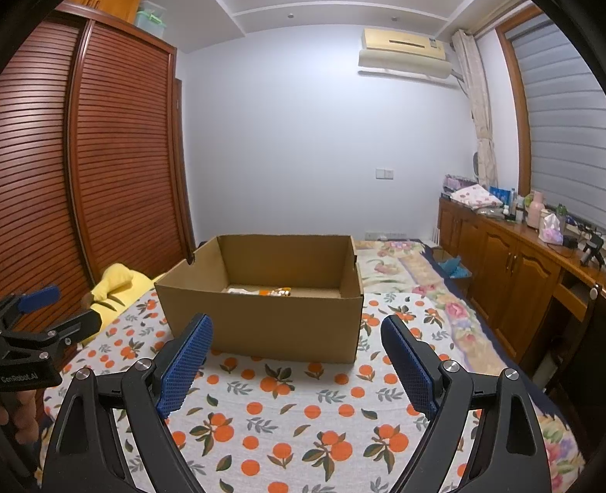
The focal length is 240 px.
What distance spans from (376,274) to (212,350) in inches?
38.41

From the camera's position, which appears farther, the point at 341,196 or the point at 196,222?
the point at 196,222

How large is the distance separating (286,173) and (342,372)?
2.023 m

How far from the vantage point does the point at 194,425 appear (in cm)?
21.0

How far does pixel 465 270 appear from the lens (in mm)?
1546

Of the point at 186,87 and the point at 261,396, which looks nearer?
the point at 261,396

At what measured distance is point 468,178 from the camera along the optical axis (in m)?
1.927

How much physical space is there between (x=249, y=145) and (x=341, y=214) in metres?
1.089

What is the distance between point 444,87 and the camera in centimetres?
164.5

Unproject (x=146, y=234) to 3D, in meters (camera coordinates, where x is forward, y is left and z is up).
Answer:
(1.012, 0.786, 0.062)

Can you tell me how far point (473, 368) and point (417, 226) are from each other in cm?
186.2

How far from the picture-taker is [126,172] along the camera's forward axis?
32.84 inches

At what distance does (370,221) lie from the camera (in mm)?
2215

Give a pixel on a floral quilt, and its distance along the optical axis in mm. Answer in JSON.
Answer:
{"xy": [411, 265], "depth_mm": 1229}

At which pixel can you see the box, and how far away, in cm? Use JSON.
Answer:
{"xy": [264, 323], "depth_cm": 30.3}

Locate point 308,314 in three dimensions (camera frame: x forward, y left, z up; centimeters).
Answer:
(28.9, -0.7, -8.5)

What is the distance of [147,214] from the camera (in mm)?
1017

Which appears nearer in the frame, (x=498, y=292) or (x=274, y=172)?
(x=498, y=292)

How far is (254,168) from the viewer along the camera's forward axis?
83.91 inches
